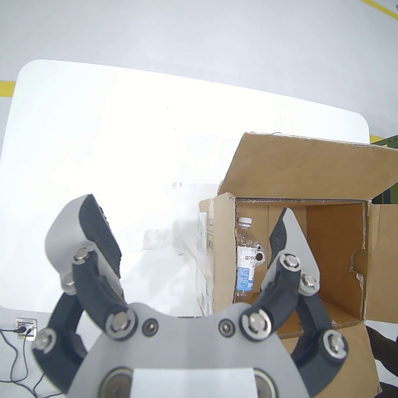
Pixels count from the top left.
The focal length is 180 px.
Along the camera's viewing axis, the spot at x=39, y=178 is 38 cm out.
Of the spot at x=343, y=383 and the spot at x=158, y=303, the more distant from the viewpoint is the spot at x=158, y=303.
Seen from the camera, the spot at x=387, y=231 lies at a depth of 33 cm.
From the viewpoint of this photo, the spot at x=357, y=355 is 29 cm away.
Seen from the camera, the spot at x=357, y=241 lies at a depth of 35 cm.
The range from the camera to the spot at x=294, y=76 is 122 cm.
